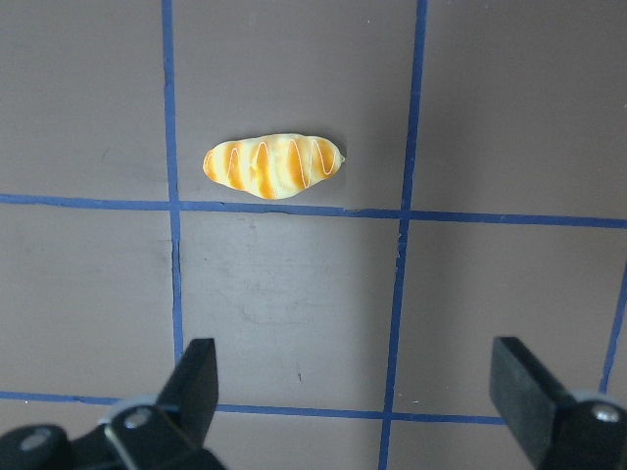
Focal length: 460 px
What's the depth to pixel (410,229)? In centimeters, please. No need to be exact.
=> Roughly 47 centimeters.
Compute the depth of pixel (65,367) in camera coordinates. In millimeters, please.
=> Roughly 525 millimeters.
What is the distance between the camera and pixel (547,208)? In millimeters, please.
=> Roughly 464 millimeters.
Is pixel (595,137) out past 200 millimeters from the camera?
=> Yes.
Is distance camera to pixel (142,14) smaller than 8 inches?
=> No.
